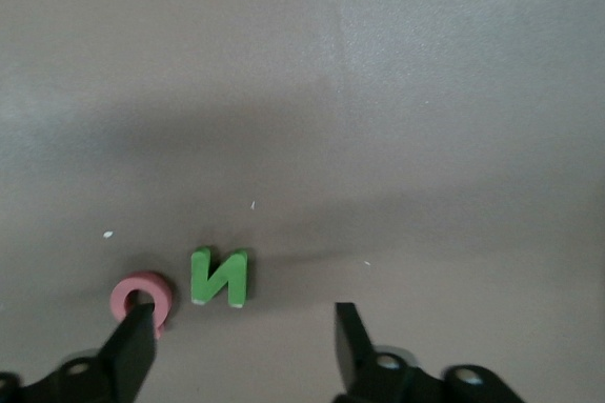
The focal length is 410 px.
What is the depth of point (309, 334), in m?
0.231
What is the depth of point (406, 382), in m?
0.102
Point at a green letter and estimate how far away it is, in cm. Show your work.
Location: (232, 273)
Opposite edges: (191, 276), (246, 279)
Size in pixels = √((246 - 191)² + (279 - 276)²) = 55 px
True size ≈ 3.0 cm
Distance = focal length · true size / size in pixels = 410 · 3.0 / 55 = 22.4 cm
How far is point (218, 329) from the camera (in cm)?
23.3
